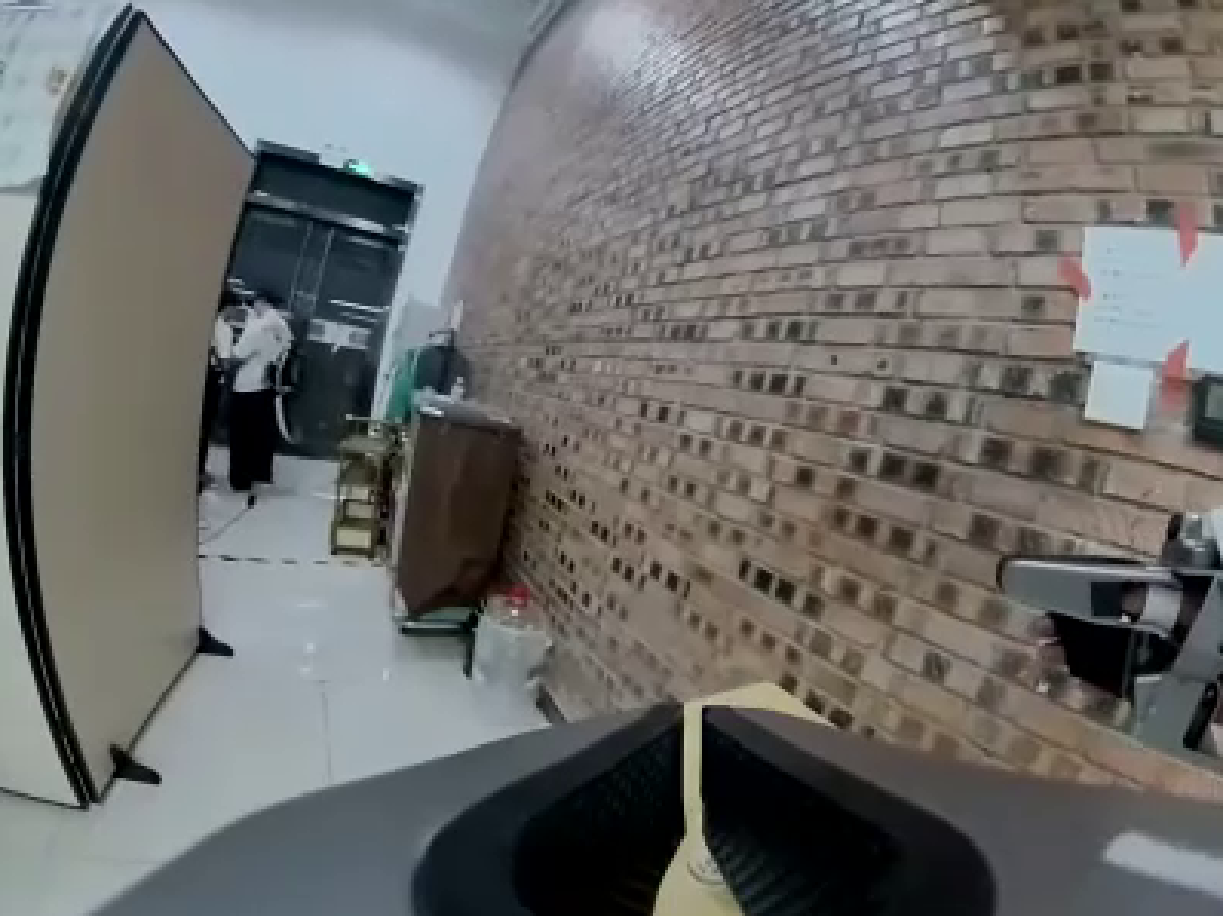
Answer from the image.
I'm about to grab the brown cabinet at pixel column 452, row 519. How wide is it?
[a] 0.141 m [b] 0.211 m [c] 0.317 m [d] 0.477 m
d
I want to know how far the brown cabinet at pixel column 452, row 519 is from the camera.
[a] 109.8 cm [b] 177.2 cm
b
